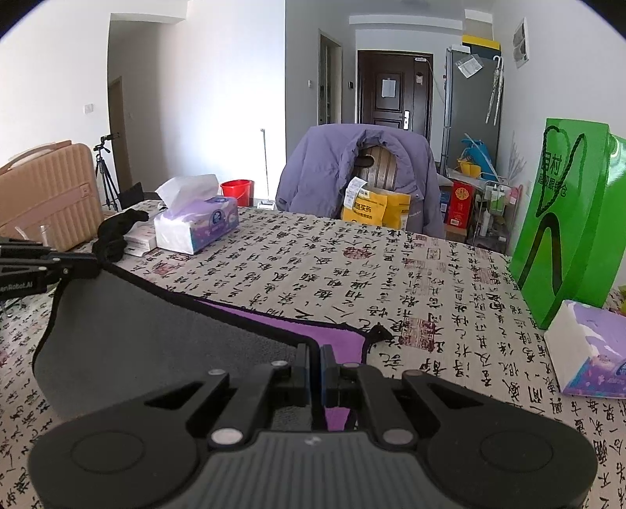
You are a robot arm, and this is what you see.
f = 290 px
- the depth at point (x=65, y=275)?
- approximately 19.7 cm
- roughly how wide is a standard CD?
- About 12 cm
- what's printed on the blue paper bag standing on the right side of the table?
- The bag on the right is green, not blue.
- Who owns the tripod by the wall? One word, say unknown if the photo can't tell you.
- Unknown
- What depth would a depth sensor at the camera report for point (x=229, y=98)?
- approximately 254.1 cm
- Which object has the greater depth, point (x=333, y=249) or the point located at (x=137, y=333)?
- point (x=333, y=249)
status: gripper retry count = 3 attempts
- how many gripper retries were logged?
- The status shows 3 attempts.
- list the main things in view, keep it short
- Table, tissue packs, green bag, suitcase, tripod, chair with purple jacket, yellow packet, red bucket, door, fridge, gripper
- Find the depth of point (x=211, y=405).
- approximately 7.0 cm
